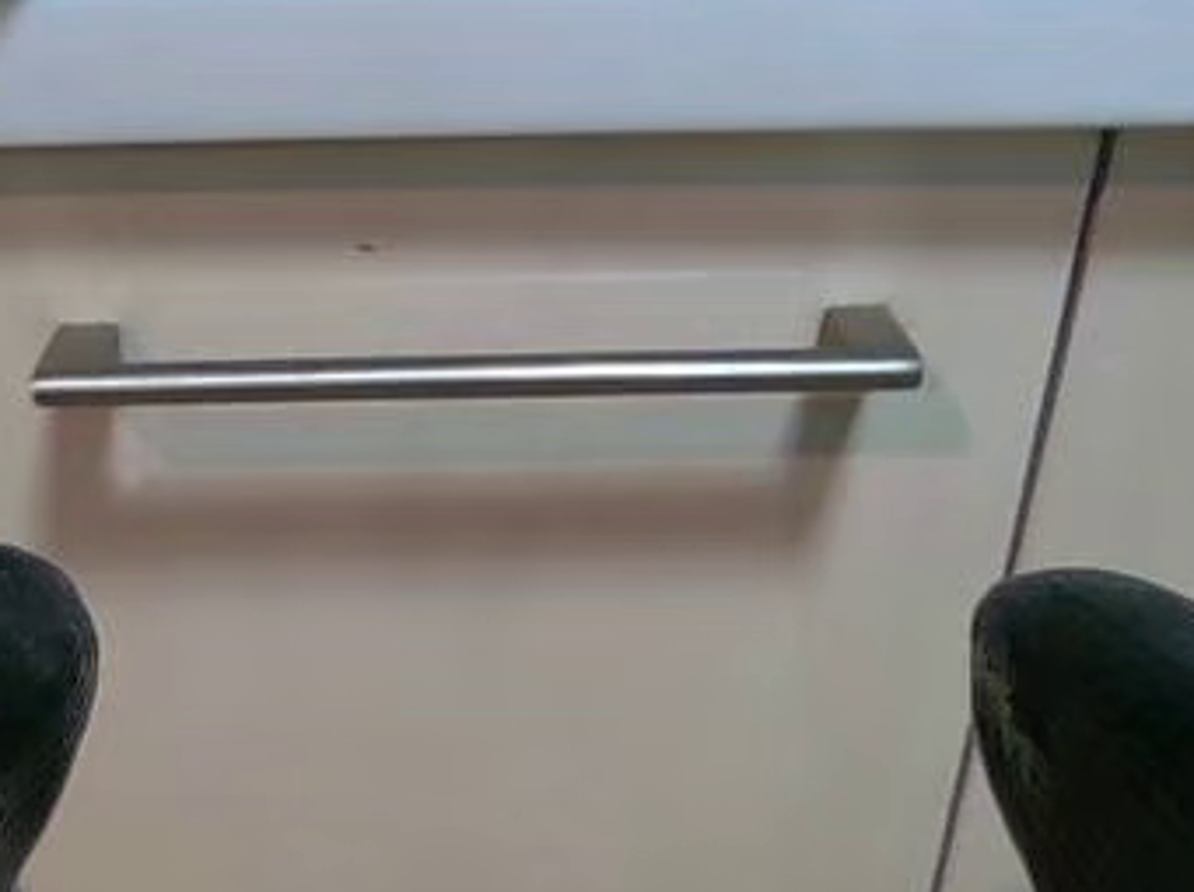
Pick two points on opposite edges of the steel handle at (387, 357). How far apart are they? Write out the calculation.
Actual span ~ 20.1 cm
Endpoints: (36, 364), (914, 348)
Span in pixels = sqrt((914 - 36)**2 + (364 - 348)**2) = 878 px
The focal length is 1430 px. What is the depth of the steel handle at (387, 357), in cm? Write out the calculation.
Depth = focal length * actual span / span in pixels = 1430 * 20.1 / 878 = 32.7 cm
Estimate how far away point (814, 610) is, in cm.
38.6
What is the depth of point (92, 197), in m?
0.328
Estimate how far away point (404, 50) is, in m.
0.294
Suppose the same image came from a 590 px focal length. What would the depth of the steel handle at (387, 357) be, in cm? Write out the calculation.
Depth = focal length * actual span / span in pixels = 590 * 20.1 / 878 = 13.5 cm
